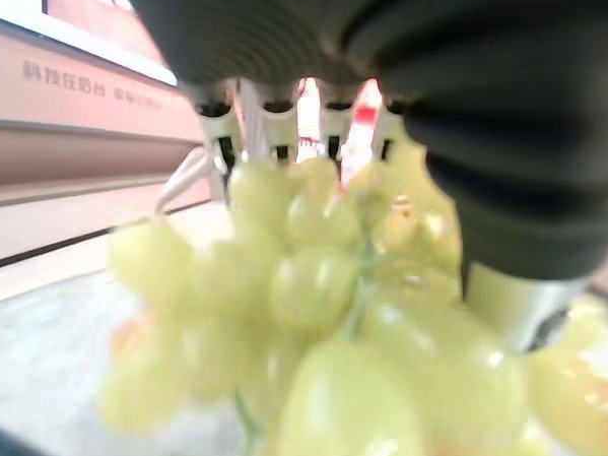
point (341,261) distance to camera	0.091 m
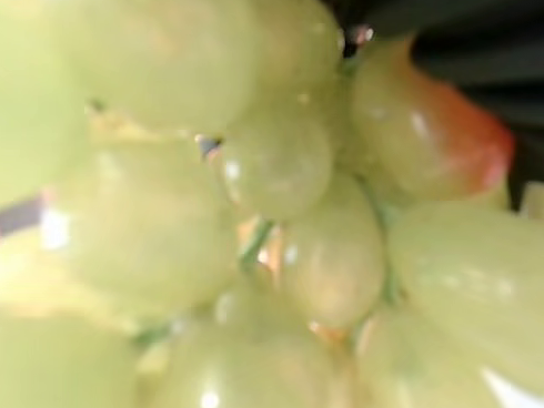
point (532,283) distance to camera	0.062 m
